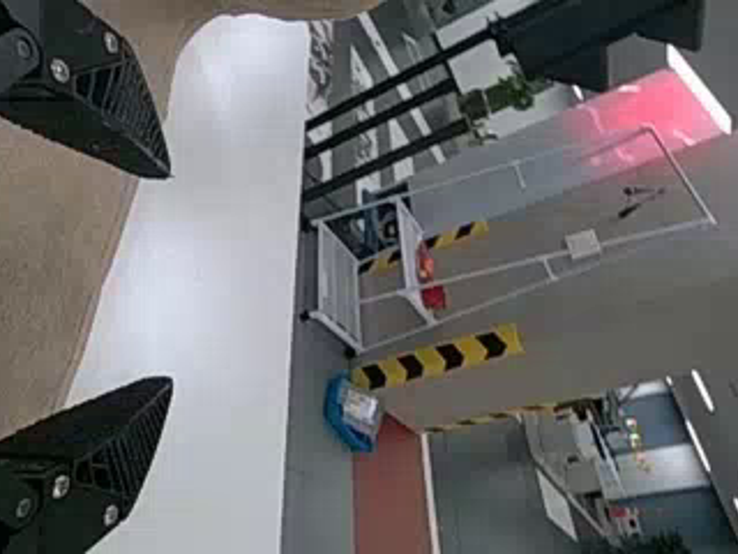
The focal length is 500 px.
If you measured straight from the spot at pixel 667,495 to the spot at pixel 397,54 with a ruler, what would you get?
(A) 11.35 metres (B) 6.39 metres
(A) 11.35 metres
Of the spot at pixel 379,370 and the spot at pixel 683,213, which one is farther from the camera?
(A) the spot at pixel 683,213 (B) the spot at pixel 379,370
(B) the spot at pixel 379,370
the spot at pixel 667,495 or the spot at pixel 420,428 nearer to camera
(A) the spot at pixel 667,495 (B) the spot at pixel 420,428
(B) the spot at pixel 420,428
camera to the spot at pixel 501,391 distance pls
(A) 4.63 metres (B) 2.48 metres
(B) 2.48 metres
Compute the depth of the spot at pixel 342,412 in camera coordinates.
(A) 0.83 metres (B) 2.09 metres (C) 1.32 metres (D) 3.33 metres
(B) 2.09 metres
